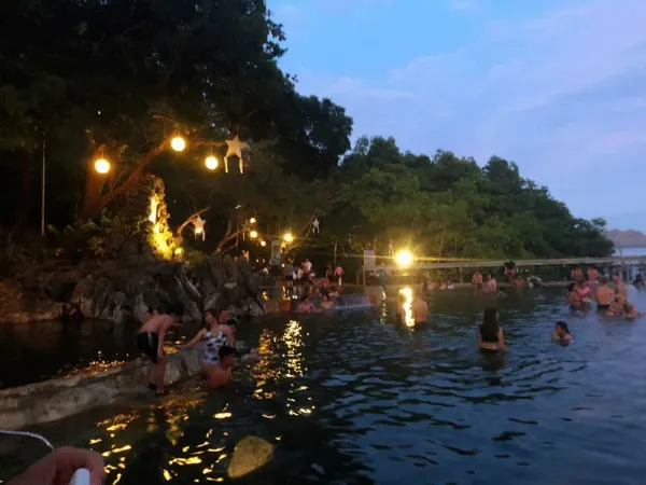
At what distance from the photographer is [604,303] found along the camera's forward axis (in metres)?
25.2

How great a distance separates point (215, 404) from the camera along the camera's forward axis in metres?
10.9

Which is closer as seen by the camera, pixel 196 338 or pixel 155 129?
pixel 196 338

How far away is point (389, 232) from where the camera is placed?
184ft

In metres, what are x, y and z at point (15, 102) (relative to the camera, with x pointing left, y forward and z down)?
(6.11, 11.48, -2.77)

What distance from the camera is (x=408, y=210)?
55156mm

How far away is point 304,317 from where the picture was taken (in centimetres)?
2681

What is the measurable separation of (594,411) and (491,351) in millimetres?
5566

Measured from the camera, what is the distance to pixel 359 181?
2199 inches

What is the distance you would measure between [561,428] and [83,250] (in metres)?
23.4

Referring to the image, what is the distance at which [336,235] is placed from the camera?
171 ft

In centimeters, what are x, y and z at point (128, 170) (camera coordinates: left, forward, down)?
(1038, 3088, -383)

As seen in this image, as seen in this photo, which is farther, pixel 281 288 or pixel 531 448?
pixel 281 288

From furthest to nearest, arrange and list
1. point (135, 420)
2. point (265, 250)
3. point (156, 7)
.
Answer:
point (265, 250) → point (156, 7) → point (135, 420)

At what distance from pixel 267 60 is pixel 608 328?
50.7 ft

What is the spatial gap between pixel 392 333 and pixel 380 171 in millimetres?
38662

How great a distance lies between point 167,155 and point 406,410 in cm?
2445

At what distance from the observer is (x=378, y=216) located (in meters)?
54.3

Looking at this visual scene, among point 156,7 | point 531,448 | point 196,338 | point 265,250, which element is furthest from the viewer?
point 265,250

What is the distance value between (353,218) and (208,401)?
141 feet

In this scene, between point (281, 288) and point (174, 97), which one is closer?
point (174, 97)

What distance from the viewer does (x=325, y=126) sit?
19.9m

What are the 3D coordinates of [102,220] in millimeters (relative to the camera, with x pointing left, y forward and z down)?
(10359, 27188, -1038)
